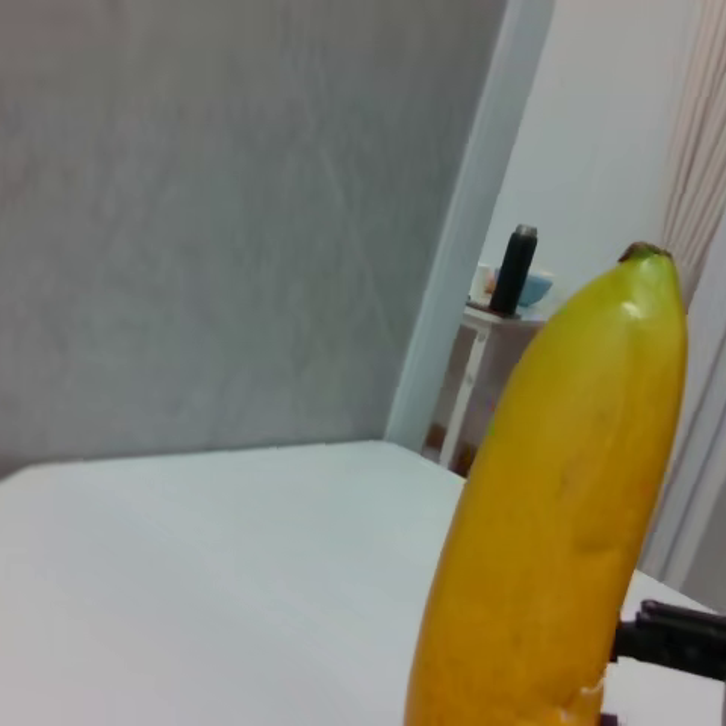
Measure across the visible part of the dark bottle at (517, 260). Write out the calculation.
True size: about 23.4 cm
Opposite edges: (499, 314), (529, 226)
Size in pixels = sqrt((529 - 499)^2 + (314 - 226)^2) = 93 px
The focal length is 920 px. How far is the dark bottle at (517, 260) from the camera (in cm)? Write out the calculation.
Depth = focal length * true size / size in pixels = 920 * 23.4 / 93 = 231.5 cm
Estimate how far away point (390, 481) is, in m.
0.797
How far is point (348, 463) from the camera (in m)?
0.821
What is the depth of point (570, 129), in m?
2.592
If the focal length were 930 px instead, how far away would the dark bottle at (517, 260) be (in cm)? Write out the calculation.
Depth = focal length * true size / size in pixels = 930 * 23.4 / 93 = 234.0 cm
